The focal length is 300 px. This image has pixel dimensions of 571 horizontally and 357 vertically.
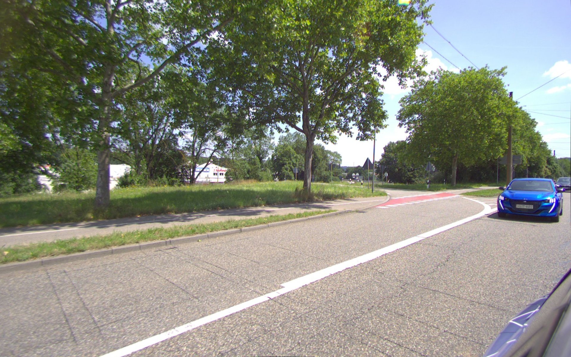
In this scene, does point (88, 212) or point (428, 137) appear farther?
point (428, 137)

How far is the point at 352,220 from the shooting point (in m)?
9.77

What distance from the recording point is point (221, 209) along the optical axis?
11.7 metres

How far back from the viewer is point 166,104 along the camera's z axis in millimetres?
9689

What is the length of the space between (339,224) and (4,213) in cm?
1050

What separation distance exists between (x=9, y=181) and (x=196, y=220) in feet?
126

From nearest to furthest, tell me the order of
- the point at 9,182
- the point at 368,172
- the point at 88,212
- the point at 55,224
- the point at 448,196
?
the point at 55,224, the point at 88,212, the point at 448,196, the point at 368,172, the point at 9,182

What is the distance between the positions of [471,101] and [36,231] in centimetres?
4001

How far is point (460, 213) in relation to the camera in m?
11.6

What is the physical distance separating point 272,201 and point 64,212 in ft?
26.3

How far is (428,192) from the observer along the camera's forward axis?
25925 millimetres

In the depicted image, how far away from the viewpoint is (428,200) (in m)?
18.0

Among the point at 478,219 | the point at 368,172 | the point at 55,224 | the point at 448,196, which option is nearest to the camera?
the point at 55,224

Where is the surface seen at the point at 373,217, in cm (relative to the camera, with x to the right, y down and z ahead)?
(331, 146, 1070)

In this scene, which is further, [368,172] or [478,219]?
[368,172]

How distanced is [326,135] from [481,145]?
22874 mm

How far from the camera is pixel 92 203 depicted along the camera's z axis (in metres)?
9.17

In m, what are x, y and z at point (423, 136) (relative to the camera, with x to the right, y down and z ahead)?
(17.65, -4.59, 36.88)

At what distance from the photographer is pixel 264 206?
12.6 meters

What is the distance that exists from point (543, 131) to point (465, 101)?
55.1m

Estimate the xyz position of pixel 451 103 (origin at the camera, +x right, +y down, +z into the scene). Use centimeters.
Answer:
(2058, -839, 3577)

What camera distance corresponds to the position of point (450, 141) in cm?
3944

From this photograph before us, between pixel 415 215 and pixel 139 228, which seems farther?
pixel 415 215
